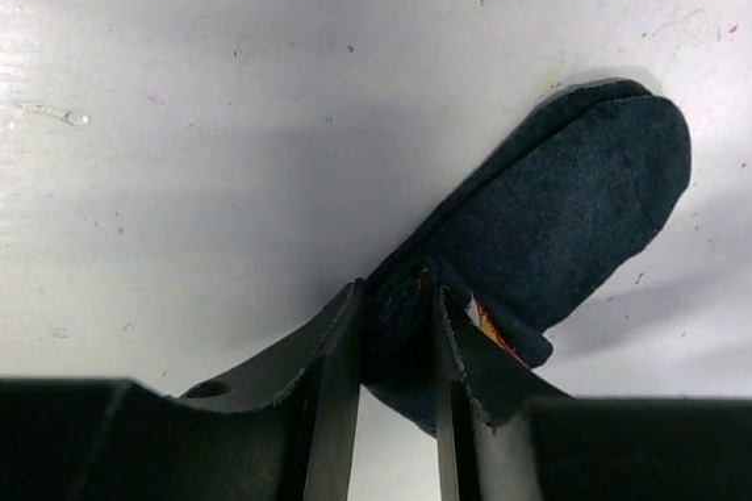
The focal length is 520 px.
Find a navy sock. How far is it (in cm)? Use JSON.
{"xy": [565, 205], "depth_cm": 16.9}
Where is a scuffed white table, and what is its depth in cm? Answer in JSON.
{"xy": [199, 112], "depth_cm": 11.1}
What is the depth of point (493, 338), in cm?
17.2
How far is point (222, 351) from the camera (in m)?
0.15
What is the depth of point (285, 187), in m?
0.13
